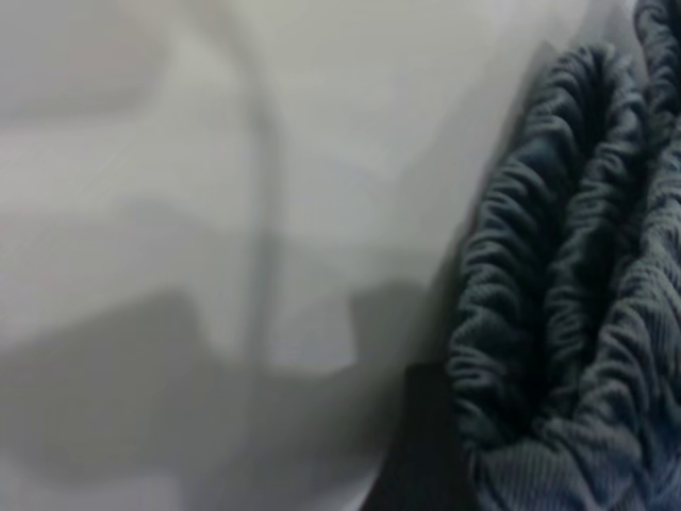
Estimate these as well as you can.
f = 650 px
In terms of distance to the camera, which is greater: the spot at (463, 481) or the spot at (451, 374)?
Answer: spot at (451, 374)
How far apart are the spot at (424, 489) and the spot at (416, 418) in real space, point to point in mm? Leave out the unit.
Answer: 19
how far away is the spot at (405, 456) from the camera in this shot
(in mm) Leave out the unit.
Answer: 93
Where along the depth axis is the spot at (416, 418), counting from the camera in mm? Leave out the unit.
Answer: 103
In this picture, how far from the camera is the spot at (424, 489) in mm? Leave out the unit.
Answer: 85
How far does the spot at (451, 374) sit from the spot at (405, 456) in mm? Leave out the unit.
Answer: 30
